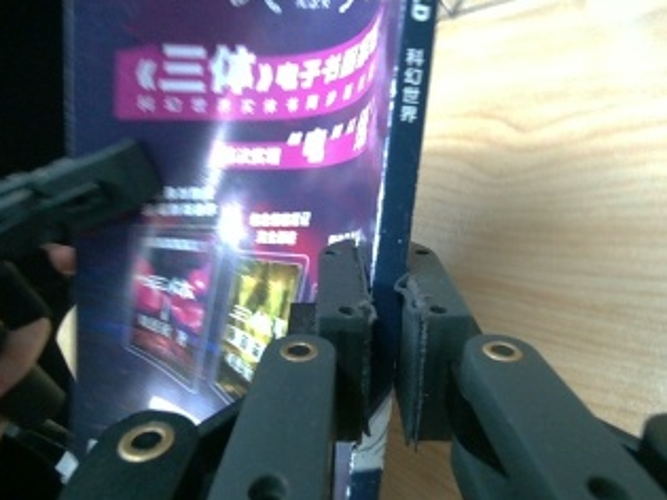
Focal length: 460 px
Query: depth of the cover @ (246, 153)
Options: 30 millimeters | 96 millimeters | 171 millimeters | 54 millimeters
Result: 171 millimeters
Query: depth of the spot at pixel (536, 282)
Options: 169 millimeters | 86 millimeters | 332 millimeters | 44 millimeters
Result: 169 millimeters
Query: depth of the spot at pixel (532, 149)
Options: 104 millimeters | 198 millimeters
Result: 198 millimeters
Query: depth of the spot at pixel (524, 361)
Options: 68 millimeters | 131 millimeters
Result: 68 millimeters
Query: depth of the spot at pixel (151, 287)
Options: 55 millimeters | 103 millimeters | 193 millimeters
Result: 193 millimeters
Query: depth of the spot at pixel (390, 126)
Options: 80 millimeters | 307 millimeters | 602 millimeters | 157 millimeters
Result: 80 millimeters
